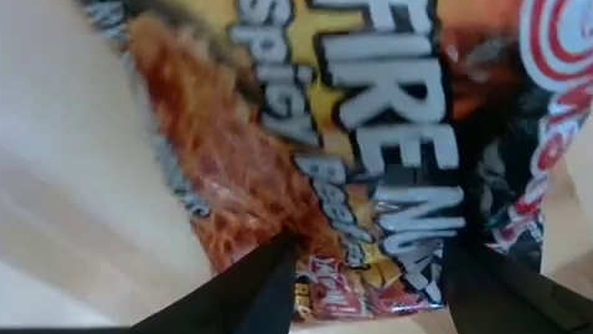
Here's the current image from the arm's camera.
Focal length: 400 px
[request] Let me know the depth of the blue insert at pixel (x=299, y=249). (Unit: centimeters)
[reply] No blue insert in this image.
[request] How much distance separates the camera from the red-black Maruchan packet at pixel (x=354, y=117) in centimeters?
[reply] 7.6 cm.
